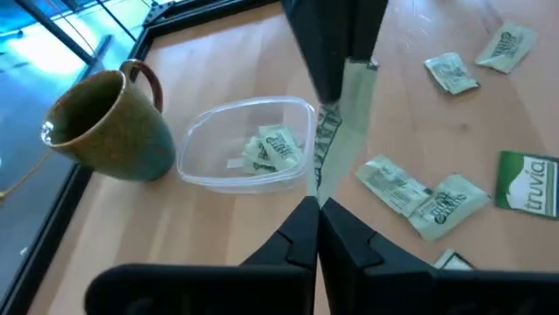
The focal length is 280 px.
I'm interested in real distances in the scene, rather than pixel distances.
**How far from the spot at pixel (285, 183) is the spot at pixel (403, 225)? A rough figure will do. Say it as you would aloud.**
One hundred eighteen millimetres

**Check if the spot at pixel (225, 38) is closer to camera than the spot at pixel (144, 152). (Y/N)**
N

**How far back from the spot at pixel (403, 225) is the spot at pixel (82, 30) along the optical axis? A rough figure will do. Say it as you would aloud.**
Two thousand seven hundred ninety-five millimetres

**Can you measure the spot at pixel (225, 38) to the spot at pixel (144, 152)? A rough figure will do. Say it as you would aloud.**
Two hundred sixty-five millimetres

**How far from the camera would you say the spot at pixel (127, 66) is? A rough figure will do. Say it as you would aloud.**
Three hundred thirty-one millimetres

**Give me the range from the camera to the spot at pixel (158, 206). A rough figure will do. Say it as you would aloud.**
Three hundred thirty-five millimetres

